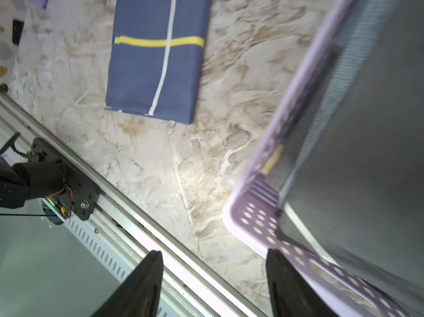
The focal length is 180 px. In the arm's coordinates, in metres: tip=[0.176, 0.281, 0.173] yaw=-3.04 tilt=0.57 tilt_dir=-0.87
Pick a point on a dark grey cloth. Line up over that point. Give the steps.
Dark grey cloth: pixel (405, 123)
Going straight down, the gripper lands at: (252, 203)
Error right in the image ~ 0.124 m
Error up in the image ~ 0.078 m
Image right, in the arm's axes = (cos(yaw), sin(yaw)) = (cos(-3.04), sin(-3.04)) = (-0.995, -0.101)
Image up, in the arm's axes = (-sin(yaw), cos(yaw)) = (0.101, -0.995)
Move = error right * image right + error up * image up = 0.124 * (-0.995, -0.101) + 0.078 * (0.101, -0.995) = (-0.116, -0.090) m
Goal = tip + move = (0.176, 0.281) + (-0.116, -0.090) = (0.060, 0.191) m
Distance to move = sqrt((-0.116)**2 + (-0.090)**2) = 0.147 m
Lined up to begin with (within 0.02 m)? 0.147 >= 0.02, so no
